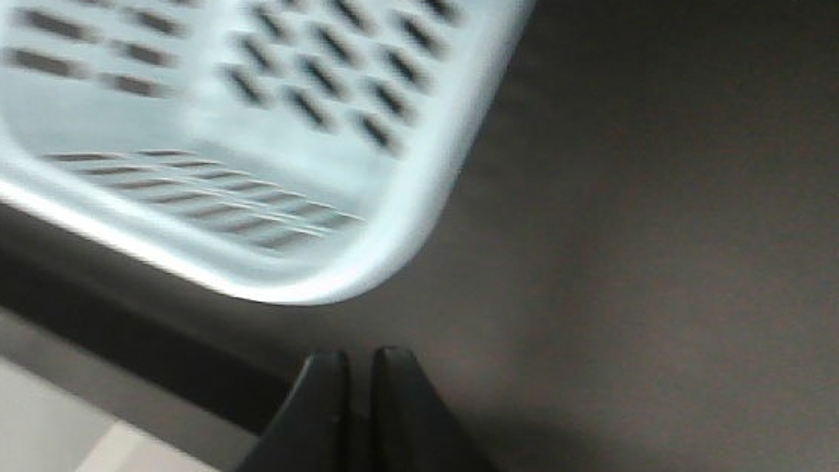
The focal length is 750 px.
To touch the basket located at (153,68), the robot must shift its gripper 10.0 centimetres to the left, 0.6 centimetres up and 27.7 centimetres forward.
